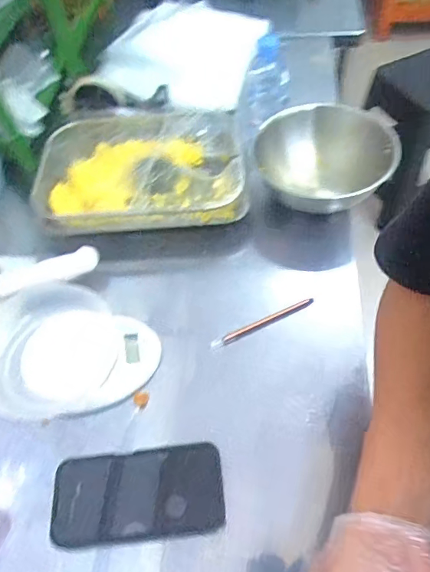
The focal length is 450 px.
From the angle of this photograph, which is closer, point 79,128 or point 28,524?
point 28,524

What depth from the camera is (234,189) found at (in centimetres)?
61.1

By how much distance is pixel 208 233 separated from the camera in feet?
2.217

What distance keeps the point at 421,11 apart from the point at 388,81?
3.487 feet

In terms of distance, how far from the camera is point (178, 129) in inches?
28.48

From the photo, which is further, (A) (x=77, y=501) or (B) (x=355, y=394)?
(B) (x=355, y=394)

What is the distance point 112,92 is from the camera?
0.709 metres

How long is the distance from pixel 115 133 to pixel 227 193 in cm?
24.4

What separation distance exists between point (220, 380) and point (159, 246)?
0.251 meters

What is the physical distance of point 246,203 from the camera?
62.8 cm

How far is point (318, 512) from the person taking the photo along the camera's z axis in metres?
0.454

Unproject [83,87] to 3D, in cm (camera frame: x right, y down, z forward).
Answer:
(-20.4, -30.9, 70.2)

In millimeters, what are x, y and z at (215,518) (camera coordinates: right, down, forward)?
(0, 225, 436)

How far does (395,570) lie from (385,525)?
0.92 inches

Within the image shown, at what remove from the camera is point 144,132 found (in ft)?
2.395

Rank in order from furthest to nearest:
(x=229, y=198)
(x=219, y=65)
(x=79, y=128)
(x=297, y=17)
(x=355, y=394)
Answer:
(x=297, y=17)
(x=219, y=65)
(x=79, y=128)
(x=229, y=198)
(x=355, y=394)

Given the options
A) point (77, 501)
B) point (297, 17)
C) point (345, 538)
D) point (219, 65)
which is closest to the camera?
point (345, 538)

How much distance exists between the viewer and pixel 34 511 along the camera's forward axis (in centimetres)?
46.3

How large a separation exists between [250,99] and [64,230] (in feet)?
1.138

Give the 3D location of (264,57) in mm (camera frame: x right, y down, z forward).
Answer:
(71, -330, 651)

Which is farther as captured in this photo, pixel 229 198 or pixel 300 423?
pixel 229 198

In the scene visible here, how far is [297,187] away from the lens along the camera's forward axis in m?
0.676

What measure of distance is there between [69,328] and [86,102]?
0.386 m
